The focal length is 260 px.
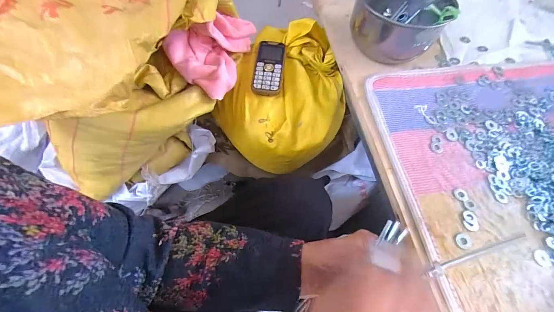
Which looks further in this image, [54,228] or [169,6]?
[169,6]

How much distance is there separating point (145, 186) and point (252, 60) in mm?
338

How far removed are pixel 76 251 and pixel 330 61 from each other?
51.1 cm

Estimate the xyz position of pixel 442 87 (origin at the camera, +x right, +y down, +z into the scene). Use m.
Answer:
(0.292, -0.120, 0.459)

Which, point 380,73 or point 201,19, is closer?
point 201,19

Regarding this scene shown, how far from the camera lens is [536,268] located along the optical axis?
1.047 feet

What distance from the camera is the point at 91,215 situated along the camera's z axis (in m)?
0.25

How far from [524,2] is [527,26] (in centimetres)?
10.8

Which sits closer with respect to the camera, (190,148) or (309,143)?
(309,143)

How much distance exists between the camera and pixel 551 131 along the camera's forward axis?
1.388ft

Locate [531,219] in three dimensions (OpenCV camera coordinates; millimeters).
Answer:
(342, 86, 349)

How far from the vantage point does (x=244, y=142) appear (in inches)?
20.48

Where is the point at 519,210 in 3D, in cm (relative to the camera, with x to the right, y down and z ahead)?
(33.2, 7.5, 35.6)

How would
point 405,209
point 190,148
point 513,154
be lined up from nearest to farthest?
point 405,209 → point 513,154 → point 190,148

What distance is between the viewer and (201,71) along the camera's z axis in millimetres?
460

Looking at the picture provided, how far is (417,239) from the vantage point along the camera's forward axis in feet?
1.09

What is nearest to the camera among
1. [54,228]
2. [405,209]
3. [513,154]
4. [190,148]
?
[54,228]

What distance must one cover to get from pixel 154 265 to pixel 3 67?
0.29 m

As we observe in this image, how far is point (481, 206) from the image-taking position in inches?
13.98

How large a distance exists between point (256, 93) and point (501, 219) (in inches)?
16.82

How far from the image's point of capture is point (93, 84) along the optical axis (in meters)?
0.31

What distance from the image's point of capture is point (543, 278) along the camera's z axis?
31.5 cm

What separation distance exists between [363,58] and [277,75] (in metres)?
0.16
